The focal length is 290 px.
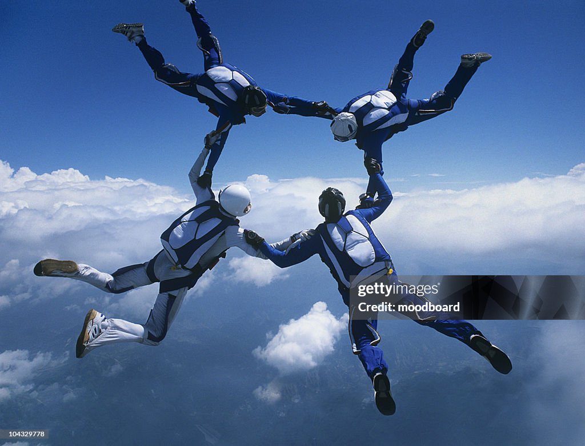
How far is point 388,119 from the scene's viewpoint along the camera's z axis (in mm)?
6230

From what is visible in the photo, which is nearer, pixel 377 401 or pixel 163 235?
pixel 377 401

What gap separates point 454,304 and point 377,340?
1.84 m

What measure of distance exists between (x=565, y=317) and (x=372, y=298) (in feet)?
15.1

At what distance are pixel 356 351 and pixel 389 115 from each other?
15.5 ft

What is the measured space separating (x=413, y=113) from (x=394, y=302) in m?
4.29

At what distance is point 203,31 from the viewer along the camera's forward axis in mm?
6574

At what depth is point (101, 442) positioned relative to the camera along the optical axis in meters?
70.9

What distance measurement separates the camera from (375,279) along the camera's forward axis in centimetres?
511

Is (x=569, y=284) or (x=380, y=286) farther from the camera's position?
(x=569, y=284)

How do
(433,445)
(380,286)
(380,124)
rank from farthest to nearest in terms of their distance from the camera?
(433,445), (380,124), (380,286)

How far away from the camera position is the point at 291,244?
5.46 metres

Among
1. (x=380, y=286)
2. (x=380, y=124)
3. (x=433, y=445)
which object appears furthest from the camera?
(x=433, y=445)

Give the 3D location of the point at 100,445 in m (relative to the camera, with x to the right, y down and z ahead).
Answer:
(-45.95, 53.12, 70.06)

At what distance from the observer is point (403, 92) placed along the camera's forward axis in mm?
6664

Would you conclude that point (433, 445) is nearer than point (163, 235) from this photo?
No

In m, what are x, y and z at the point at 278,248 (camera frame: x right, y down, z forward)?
(-0.26, 0.47, 5.47)

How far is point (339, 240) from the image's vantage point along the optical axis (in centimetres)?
513

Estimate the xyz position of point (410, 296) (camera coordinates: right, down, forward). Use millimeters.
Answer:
(2063, 1279, 5125)

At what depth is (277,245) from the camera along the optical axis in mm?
5527

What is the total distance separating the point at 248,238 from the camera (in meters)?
5.44

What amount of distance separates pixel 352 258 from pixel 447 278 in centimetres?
226

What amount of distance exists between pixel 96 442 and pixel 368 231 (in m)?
97.3
